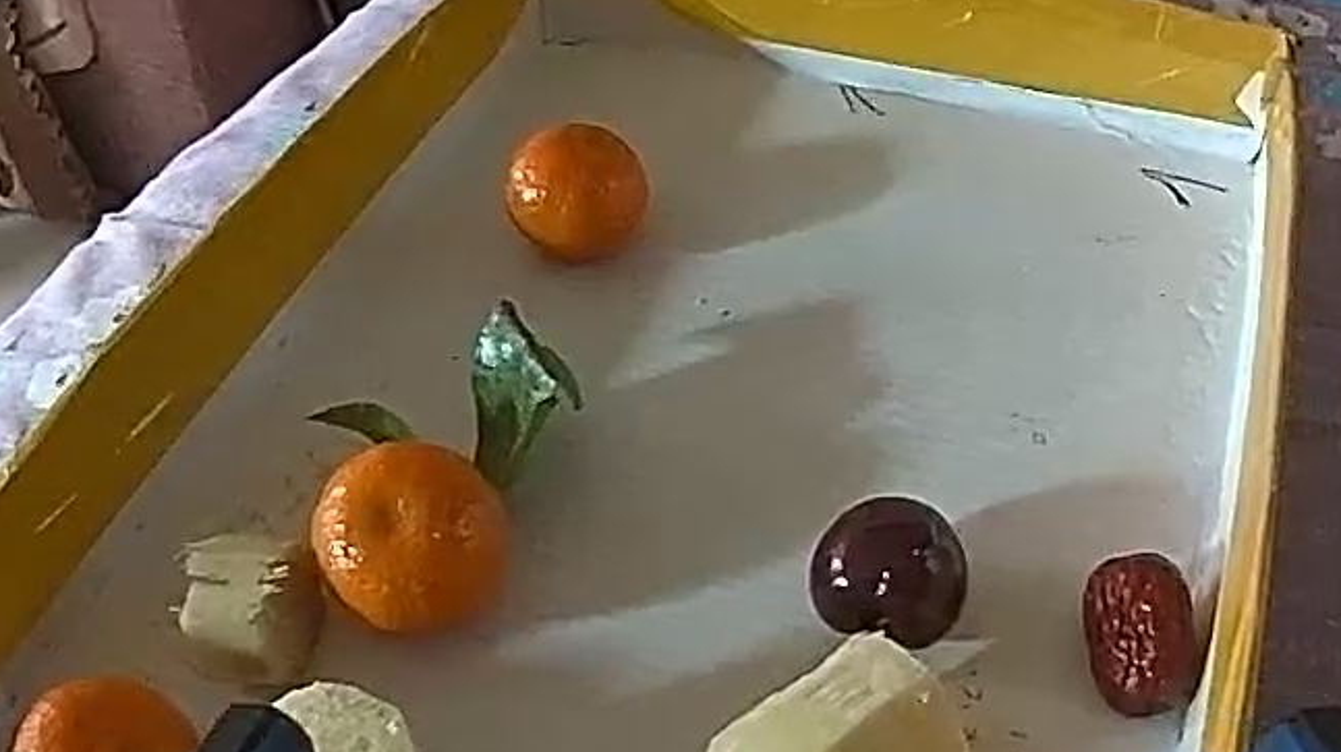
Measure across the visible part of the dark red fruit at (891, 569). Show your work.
Actual span ≈ 2.9 cm
Edges: (812, 551), (966, 586)
Span in the image = √((966 − 812)² + (586 − 551)²) = 158 px
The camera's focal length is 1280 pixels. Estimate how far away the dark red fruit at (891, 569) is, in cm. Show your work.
Distance = focal length × actual span / span in the image = 1280 × 2.9 / 158 = 23.5 cm
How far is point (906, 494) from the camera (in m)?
0.261
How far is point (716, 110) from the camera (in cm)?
35.6
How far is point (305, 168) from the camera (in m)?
0.294
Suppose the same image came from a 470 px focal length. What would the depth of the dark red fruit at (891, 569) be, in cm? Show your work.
Distance = focal length × actual span / span in the image = 470 × 2.9 / 158 = 8.6 cm
